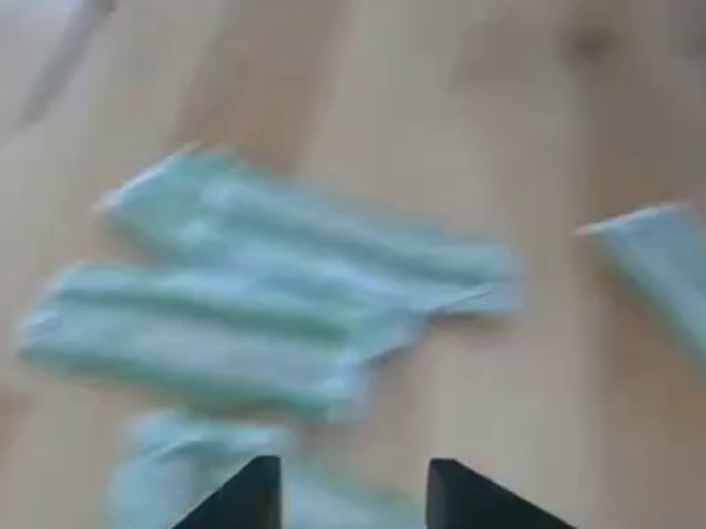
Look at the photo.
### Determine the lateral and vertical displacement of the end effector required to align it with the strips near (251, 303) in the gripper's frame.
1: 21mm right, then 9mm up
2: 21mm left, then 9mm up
2

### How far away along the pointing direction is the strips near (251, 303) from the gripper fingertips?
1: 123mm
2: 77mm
2

